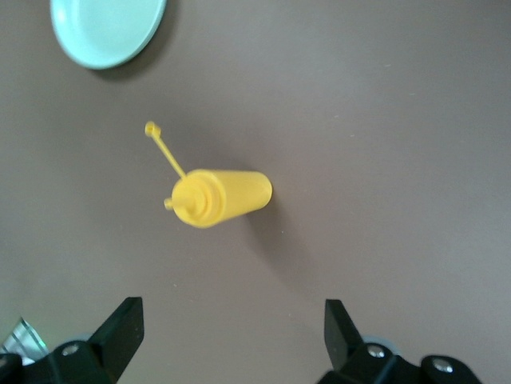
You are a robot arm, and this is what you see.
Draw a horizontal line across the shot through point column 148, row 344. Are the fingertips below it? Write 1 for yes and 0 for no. 0.
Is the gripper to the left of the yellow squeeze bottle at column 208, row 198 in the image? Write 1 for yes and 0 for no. 0
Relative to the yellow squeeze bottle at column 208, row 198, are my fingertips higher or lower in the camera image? Lower.
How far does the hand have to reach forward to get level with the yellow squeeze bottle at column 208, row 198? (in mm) 84mm.
